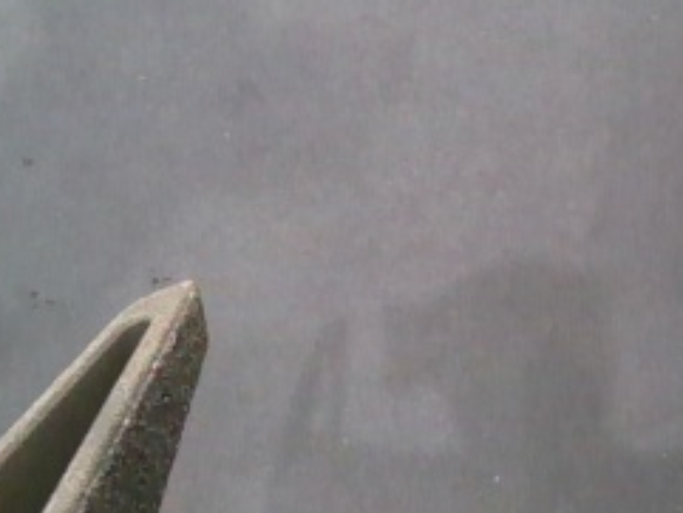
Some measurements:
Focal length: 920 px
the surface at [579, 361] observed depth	23.5 cm.
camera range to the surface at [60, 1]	31.3 cm.
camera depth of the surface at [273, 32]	29.8 cm.
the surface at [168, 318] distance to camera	11.7 cm.
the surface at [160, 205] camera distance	27.3 cm.
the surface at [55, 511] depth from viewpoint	8.6 cm.
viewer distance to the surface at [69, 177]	28.1 cm.
